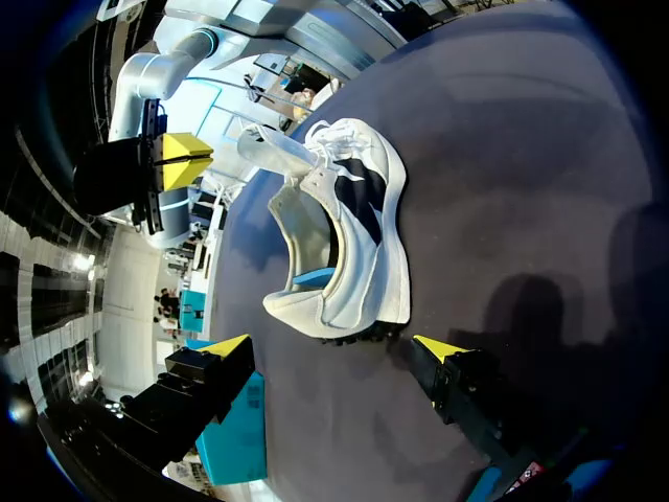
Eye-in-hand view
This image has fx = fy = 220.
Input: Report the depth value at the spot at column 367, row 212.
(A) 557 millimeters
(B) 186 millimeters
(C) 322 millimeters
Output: B
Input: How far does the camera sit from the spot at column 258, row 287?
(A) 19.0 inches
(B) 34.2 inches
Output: A
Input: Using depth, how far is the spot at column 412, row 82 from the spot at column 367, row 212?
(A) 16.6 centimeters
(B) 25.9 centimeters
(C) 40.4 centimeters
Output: B
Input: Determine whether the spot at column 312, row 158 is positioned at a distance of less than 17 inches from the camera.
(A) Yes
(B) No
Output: A
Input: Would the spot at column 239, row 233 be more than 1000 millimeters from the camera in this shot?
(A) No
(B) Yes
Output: A
